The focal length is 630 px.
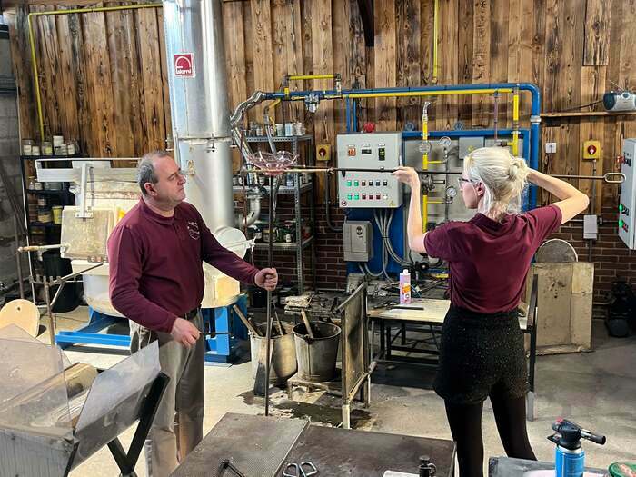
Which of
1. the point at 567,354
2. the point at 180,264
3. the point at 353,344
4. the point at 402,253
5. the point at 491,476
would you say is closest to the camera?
the point at 491,476

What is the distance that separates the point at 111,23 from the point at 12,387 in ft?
16.8

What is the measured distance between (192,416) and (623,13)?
419 cm

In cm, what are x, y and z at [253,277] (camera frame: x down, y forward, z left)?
(17, 274, 28)

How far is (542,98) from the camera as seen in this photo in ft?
16.1

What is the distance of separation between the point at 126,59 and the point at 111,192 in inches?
79.0

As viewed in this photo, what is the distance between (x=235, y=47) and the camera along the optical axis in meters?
5.57

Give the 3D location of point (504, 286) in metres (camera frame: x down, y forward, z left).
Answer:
(0.16, 2.06, -0.61)

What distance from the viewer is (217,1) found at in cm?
383

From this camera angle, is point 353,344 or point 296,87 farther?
point 296,87

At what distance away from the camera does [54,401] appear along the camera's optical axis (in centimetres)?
143

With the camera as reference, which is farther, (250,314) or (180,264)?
(250,314)

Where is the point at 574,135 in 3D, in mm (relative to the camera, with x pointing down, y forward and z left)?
(-798, 4879, -1994)

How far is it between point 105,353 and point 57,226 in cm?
184

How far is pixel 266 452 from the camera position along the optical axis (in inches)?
69.1

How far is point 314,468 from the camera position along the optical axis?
1644mm

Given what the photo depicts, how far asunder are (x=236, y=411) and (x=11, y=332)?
208 centimetres

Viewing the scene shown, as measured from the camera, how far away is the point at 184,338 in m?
2.32

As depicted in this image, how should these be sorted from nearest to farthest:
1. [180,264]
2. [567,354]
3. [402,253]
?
[180,264] < [567,354] < [402,253]

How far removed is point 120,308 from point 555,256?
11.2 ft

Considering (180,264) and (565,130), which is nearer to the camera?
(180,264)

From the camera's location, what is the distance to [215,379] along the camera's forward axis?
13.7 ft

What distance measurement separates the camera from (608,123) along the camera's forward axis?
4801mm
